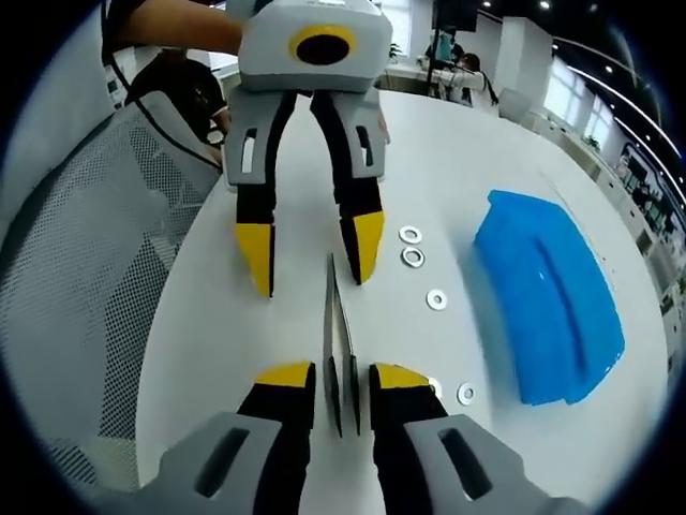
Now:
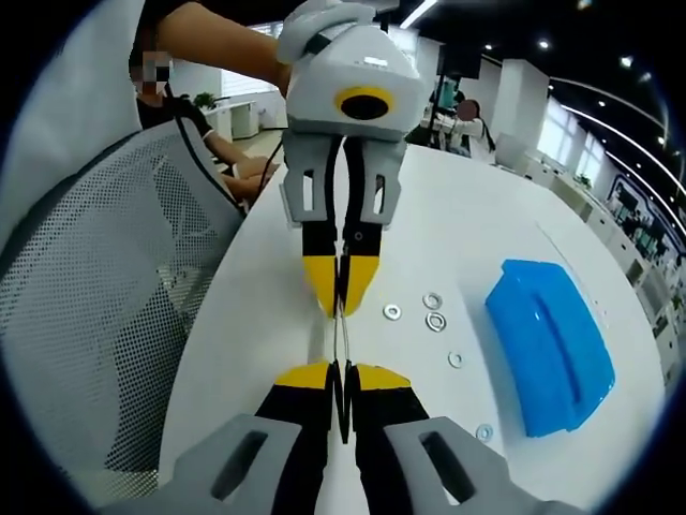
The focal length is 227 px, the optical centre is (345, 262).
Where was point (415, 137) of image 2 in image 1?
[411, 89]
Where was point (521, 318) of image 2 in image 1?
[512, 255]
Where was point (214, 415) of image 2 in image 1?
[180, 361]
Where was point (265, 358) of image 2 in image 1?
[227, 300]
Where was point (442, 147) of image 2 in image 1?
[441, 99]
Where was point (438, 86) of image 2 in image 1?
[434, 40]
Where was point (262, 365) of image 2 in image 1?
[223, 307]
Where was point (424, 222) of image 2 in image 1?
[408, 160]
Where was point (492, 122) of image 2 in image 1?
[494, 78]
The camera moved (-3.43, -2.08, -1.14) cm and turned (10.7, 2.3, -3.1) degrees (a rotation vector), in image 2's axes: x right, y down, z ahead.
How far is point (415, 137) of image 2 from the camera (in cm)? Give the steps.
Match in image 1: (411, 89)
Lens distortion: too large to triangulate
Depth ≈ 196.0 cm
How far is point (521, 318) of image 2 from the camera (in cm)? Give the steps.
Match in image 1: (512, 255)
Lens distortion: too large to triangulate
Depth ≈ 14.5 cm
